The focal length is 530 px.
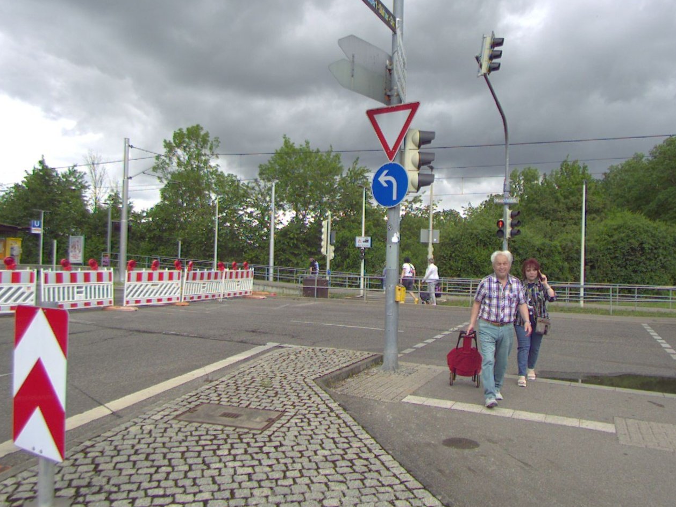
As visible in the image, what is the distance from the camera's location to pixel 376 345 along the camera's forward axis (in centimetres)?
922

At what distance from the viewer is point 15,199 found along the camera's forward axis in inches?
1998

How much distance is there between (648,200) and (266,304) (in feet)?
207

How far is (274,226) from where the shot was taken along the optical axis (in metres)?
40.5

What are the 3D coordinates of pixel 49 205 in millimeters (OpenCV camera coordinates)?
(-27558, -4406, 49958)

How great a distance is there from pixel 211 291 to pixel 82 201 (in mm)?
38454

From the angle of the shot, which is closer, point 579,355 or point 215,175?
point 579,355

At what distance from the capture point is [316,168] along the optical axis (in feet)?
128

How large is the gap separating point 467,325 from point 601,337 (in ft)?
20.5

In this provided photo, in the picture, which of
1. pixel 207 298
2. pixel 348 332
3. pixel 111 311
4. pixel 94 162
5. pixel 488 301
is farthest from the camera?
pixel 94 162

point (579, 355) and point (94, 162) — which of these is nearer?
point (579, 355)

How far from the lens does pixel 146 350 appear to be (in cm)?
810

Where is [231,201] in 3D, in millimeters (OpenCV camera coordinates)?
(-8471, -3931, 41859)

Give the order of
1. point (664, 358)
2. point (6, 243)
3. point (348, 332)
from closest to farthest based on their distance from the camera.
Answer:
point (664, 358), point (348, 332), point (6, 243)

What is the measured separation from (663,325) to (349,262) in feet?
83.4

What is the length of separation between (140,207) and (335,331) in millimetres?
41954

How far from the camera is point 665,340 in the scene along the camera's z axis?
421 inches

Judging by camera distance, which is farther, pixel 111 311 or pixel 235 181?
pixel 235 181

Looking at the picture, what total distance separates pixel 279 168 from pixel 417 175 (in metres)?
35.9

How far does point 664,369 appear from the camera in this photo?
310 inches

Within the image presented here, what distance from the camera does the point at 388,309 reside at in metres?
15.6

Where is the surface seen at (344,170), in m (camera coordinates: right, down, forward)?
(0.57, -6.73, 44.65)

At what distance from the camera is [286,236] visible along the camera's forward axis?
1545 inches
